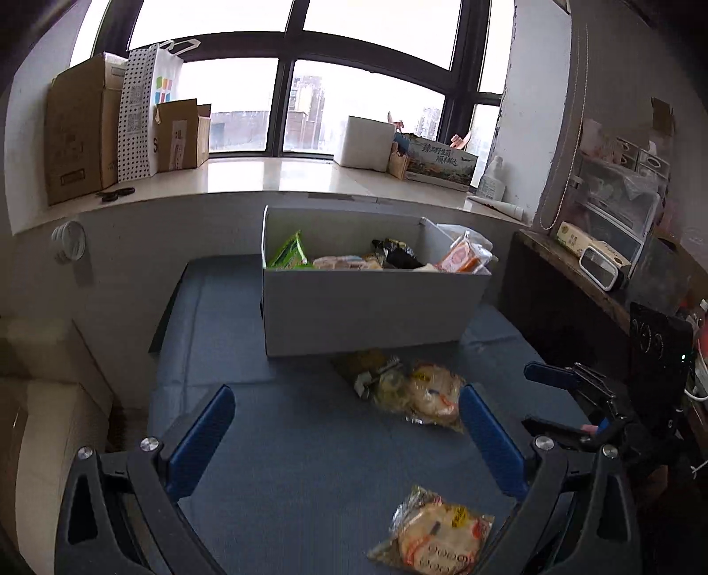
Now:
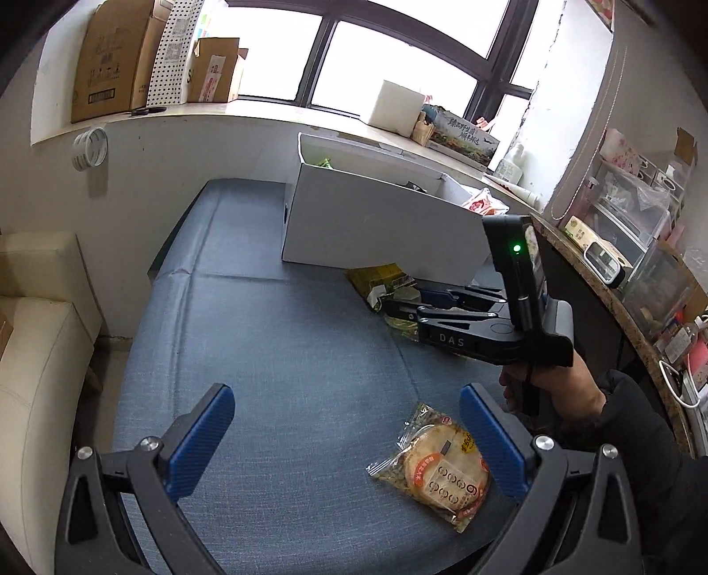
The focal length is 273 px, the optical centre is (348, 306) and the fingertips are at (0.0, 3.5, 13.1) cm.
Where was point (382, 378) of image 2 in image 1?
[374, 468]
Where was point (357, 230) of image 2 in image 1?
[333, 320]
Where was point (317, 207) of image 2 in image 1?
[287, 307]
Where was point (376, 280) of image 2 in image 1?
[359, 370]
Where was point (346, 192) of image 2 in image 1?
[313, 287]
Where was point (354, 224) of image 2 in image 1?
[328, 316]
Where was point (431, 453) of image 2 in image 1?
[421, 536]
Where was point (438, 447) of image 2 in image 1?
[428, 529]
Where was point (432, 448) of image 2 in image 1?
[423, 531]
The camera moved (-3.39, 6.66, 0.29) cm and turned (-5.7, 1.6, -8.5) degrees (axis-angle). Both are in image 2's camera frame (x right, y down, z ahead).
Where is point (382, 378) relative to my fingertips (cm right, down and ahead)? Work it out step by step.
Same point in image 1: (374, 468)
Lens distortion: too large to triangulate
Estimated depth ≈ 23.5 cm
Right of the camera ≈ 3.0 cm
Down from the camera ≈ 6.4 cm
Offset = (right, down, depth) − fingertips = (3.0, 6.4, 23.5) − (0.0, 3.5, 13.1) = (3.0, 2.9, 10.4) cm
Is that point where the fingertips would close? no
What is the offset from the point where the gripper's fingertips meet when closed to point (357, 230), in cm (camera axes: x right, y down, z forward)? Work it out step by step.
Same point in image 1: (333, 320)
Lens distortion: small
With the camera's turn undone = (333, 320) rotated by (5.7, -1.6, 8.5) degrees = (325, 290)
Shift in y = 290 − 230 = 60 px
Pixels from centre = 290 − 306 = -16 px
Depth = (focal length × move down − pixels from centre × move ahead) ÷ shift = (273 × 6.66 − (-16) × 0.29) ÷ 60 = (1818.18 − (-4.64)) ÷ 60 = 1822.82 ÷ 60 = 30.4 cm
Right of the camera ≈ 1.0 cm
Down from the camera ≈ -8.7 cm
Offset = (right, down, depth) − fingertips = (1.0, -8.7, 30.4) − (0.0, 3.5, 13.1) = (1.0, -12.2, 17.3) cm
Is that point where the fingertips would close? no
